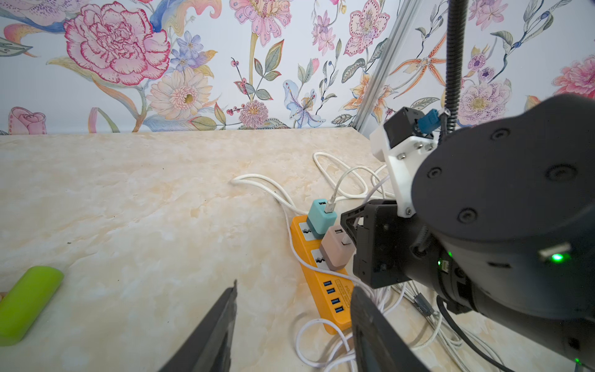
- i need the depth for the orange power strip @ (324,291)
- I'd say 10.1 inches.
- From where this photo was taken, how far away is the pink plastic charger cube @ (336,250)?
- Close to 10.6 inches.
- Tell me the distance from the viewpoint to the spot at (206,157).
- I'd say 18.1 inches.
